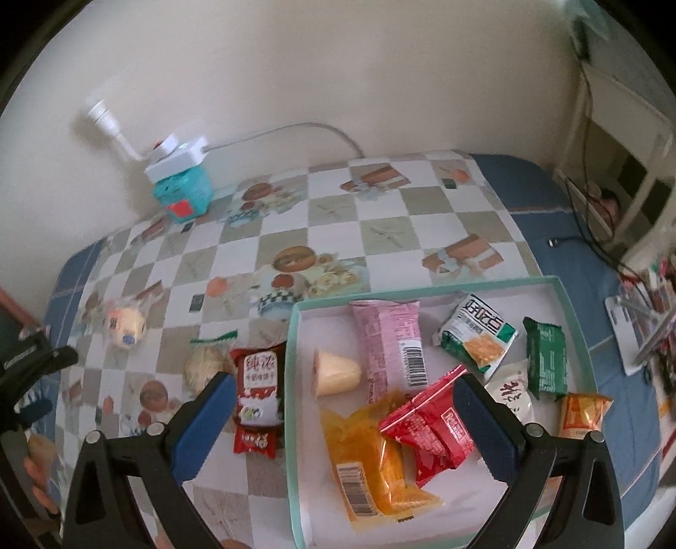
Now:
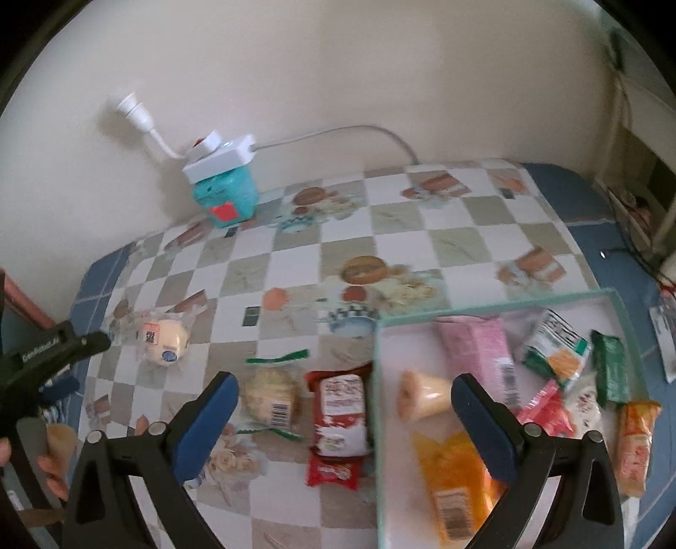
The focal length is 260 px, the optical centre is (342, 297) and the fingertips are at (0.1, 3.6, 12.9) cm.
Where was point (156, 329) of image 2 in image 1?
[119, 315]
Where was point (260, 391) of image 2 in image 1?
[197, 367]
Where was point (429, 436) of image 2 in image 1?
[337, 412]
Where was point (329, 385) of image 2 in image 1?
[249, 361]
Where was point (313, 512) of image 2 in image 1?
[241, 480]
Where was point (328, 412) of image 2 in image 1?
[248, 385]
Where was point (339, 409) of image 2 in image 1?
[256, 382]
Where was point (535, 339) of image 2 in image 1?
[452, 324]
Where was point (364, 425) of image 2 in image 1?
[277, 397]
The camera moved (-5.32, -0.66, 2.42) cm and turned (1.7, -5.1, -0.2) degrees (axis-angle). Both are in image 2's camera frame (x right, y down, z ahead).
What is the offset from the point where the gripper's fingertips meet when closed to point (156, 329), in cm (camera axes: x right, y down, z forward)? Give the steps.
Match in image 1: (119, 315)
Lens distortion: too large to triangulate
Estimated depth ≈ 24.1 cm
Right of the camera ≈ -21.3 cm
Down from the camera ≈ 3.6 cm
Offset = (right, down, depth) − fingertips = (-21.3, 3.6, 24.1) − (0.1, 3.6, 12.9) = (-21.4, 0.0, 11.2) cm
Between the fingers? no
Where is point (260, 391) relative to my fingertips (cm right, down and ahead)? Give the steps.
Match in image 1: (197, 367)
Lens distortion: too large to triangulate
Estimated depth ≈ 20.8 cm
Right of the camera ≈ -7.1 cm
Down from the camera ≈ 8.2 cm
Offset = (right, down, depth) − fingertips = (-7.1, 8.2, 20.8) − (0.1, 3.6, 12.9) = (-7.2, 4.6, 7.9) cm
Between the fingers? no
